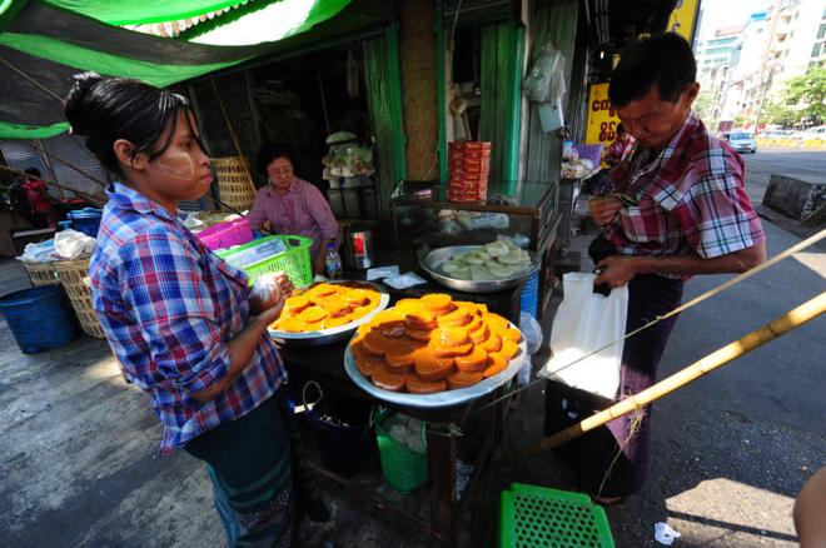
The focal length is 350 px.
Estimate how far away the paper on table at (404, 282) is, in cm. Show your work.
Edges: (382, 281), (427, 282)
Physical size ≈ 32.1 cm
Apparent size = √((427 - 382)² + (282 - 281)²) = 45 px
Depth = focal length × physical size / apparent size = 350 × 32.1 / 45 = 249.7 cm
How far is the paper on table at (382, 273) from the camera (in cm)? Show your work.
Edges: (365, 275), (399, 269)
Physical size ≈ 27.1 cm
Apparent size = √((399 - 365)² + (275 - 269)²) = 35 px
Depth = focal length × physical size / apparent size = 350 × 27.1 / 35 = 271.0 cm
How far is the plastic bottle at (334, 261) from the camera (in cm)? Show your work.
Edges: (333, 244), (333, 278)
Physical size ≈ 27.1 cm
Apparent size = 278 - 244 = 34 px
Depth = focal length × physical size / apparent size = 350 × 27.1 / 34 = 279.0 cm
